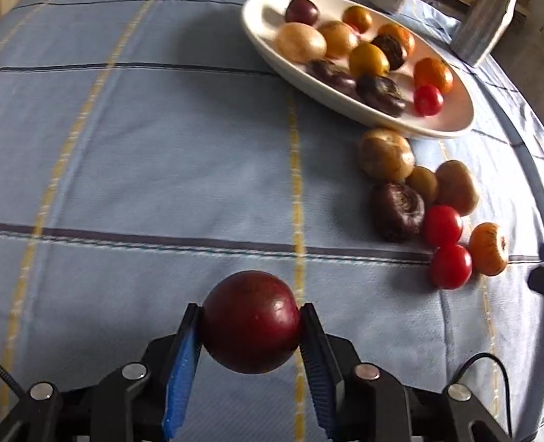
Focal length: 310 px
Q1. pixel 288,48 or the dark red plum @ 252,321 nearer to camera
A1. The dark red plum @ 252,321.

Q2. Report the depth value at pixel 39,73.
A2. It's 204 millimeters away.

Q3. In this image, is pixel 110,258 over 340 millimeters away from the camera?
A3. no

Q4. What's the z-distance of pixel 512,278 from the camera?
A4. That's 216 millimeters.

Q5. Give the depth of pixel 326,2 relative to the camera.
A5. I'd estimate 323 millimeters.

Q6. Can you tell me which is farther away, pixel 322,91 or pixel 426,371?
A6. That's pixel 322,91.

